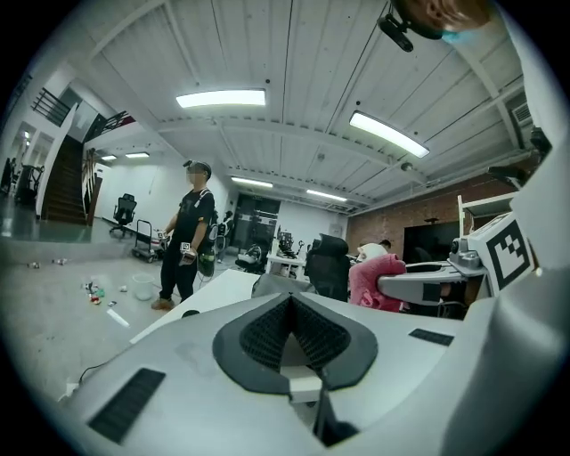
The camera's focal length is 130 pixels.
Looking at this photo, is the backpack at <277, 286> or point <274, 119> farther from where the picture was taken?
Point <274, 119> sits farther back.
Looking at this photo, is point <186, 229> or point <202, 136> farther from where the picture was taken?
Point <202, 136> sits farther back.
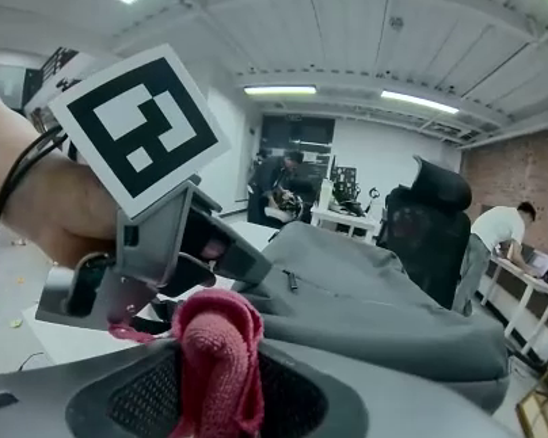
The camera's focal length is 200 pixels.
Looking at this photo, is point <285, 137> or point <202, 301> farther from where the picture was taken?
Point <285, 137> sits farther back.
Looking at this photo, is point <324, 263> or the pink cloth at <217, 362> farther from where the picture was taken?
Point <324, 263> sits farther back.
